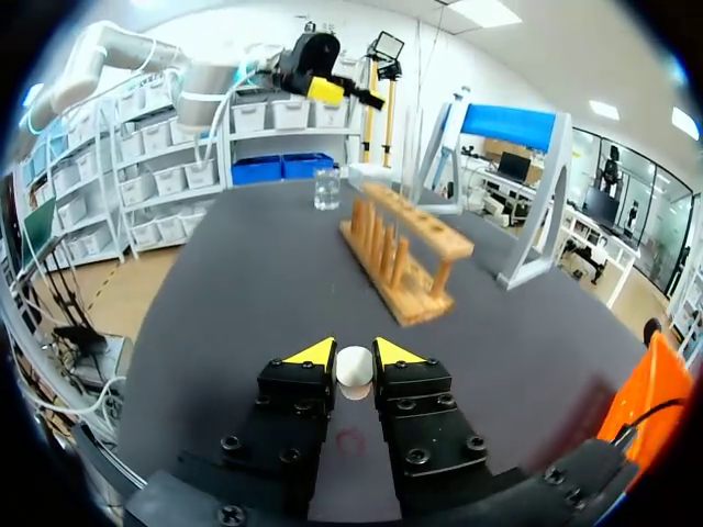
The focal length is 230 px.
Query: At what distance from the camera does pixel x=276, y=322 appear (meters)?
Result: It's 0.224 meters away.
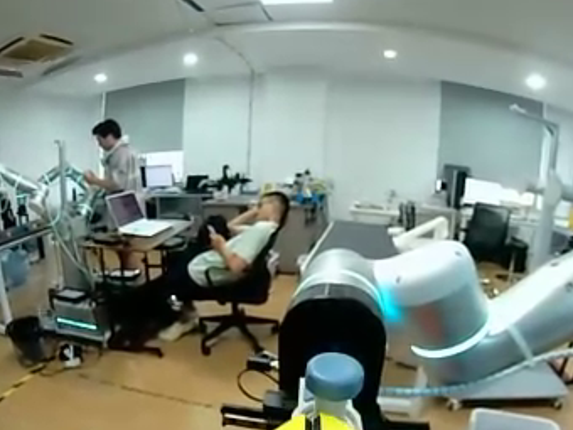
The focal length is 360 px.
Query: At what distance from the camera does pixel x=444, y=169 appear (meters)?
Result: It's 4.698 meters away.
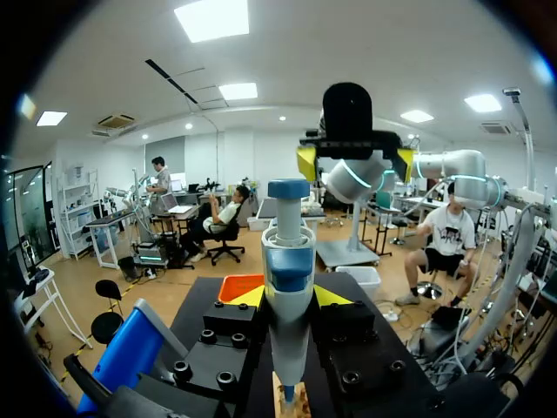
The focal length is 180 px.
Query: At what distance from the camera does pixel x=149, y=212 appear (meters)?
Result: It's 2.328 meters away.
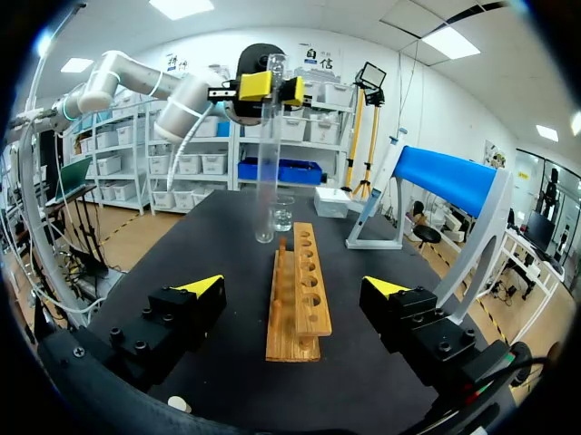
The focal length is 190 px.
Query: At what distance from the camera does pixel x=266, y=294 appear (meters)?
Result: It's 0.303 meters away.
